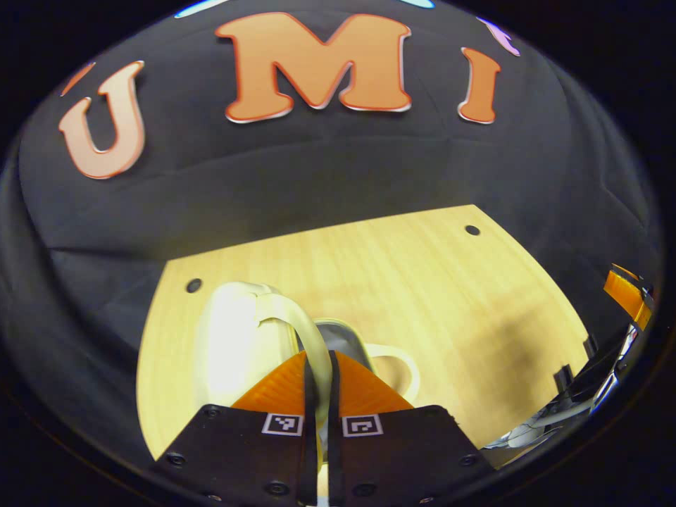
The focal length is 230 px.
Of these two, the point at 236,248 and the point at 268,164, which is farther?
the point at 236,248

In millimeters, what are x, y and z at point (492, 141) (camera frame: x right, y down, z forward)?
(495, -401, 500)

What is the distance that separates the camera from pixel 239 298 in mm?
165

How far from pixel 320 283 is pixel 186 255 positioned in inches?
17.58

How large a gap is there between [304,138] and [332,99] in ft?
0.38

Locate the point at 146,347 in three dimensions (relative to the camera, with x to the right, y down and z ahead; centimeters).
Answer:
(-50.5, 28.5, 38.7)

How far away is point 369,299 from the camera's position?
52.3 centimetres

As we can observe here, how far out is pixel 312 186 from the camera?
0.53 metres

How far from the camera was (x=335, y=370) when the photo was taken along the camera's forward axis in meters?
0.12

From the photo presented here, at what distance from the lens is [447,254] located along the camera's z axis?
621 millimetres

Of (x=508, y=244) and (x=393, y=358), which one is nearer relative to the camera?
(x=393, y=358)

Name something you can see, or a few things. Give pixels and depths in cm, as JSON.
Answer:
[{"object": "wooden table", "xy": [436, 296], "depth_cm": 51.4}, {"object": "suitcase", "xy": [239, 346], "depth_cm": 13.6}]

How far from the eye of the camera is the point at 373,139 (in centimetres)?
46.0

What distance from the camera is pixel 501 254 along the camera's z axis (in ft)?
1.98

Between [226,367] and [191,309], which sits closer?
[226,367]

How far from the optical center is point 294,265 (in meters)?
0.62

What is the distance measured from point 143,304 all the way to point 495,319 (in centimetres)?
114.3

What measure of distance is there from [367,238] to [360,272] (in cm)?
15.3
